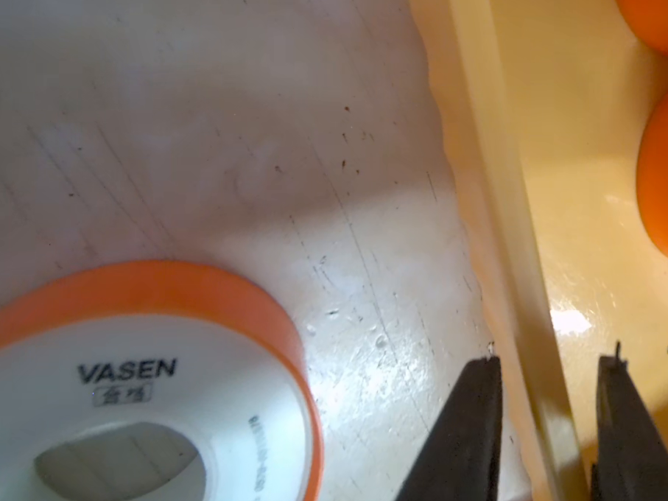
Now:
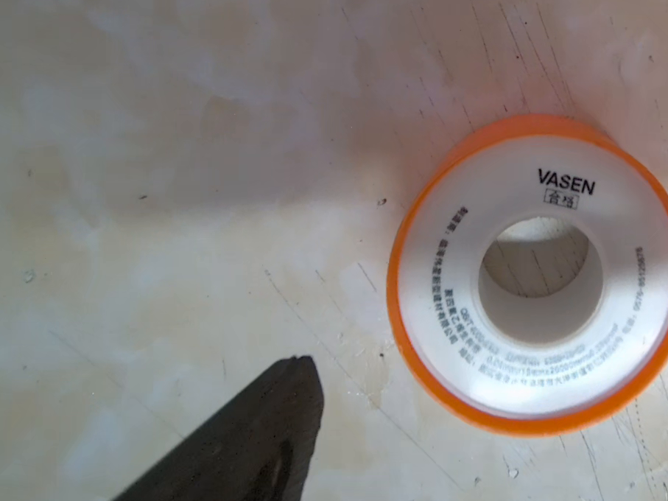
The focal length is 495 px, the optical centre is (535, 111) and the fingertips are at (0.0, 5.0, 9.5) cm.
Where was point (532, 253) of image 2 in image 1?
[130, 438]
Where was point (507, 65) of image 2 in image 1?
[53, 208]
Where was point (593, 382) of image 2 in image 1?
out of view
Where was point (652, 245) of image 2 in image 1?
[272, 410]
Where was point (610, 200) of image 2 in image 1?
[203, 375]
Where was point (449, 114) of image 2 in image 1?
out of view
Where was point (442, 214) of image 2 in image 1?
out of view
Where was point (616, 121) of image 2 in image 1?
[239, 249]
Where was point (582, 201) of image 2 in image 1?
[158, 388]
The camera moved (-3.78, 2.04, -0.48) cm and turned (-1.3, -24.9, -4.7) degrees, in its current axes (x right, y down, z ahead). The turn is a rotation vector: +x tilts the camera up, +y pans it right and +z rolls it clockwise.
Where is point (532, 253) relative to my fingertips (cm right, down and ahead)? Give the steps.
In image 1: (130, 438)
Lens distortion: small
Corrected for the turn = (130, 438) rotated by (1.3, 24.9, 4.7) degrees = (393, 338)
Parallax in x = 393 - 532 = -139 px
Pixels from centre = 393 - 535 = -142 px
Depth = (focal length * move right - pixels from centre * move ahead) / parallax = (495 * (-3.78) - (-142) * (-0.48)) / (-139) = (-1871.1 - 68.16) / (-139) = -1939.26 / (-139) = 14.0 cm
Right of the camera ~ -0.1 cm
Down from the camera ~ 3.8 cm
Offset = (right, down, depth) - fingertips = (-0.1, 3.8, 14.0) - (0.0, 5.0, 9.5) = (-0.1, -1.2, 4.5) cm
Between the fingers? no
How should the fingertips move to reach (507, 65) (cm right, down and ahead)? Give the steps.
In image 1: (53, 208)
Lens distortion: small
Corrected for the turn = (53, 208) rotated by (1.3, 24.9, 4.7) degrees = (358, 152)
Parallax in x = 358 - 507 = -149 px
Pixels from centre = 358 - 535 = -177 px
Depth = (focal length * move right - pixels from centre * move ahead) / parallax = (495 * (-3.78) - (-177) * (-0.48)) / (-149) = (-1871.1 - 84.96) / (-149) = -1956.06 / (-149) = 13.1 cm
Right of the camera = (x - centre x) * depth / focal length = (507 - 535) * 13.1 / 495 = -0.7 cm
Down from the camera = (y - centre y) * depth / focal length = (65 - 111) * 13.1 / 495 = -1.2 cm
Offset = (right, down, depth) - fingertips = (-0.7, -1.2, 13.1) - (0.0, 5.0, 9.5) = (-0.7, -6.2, 3.6) cm
Between the fingers? no
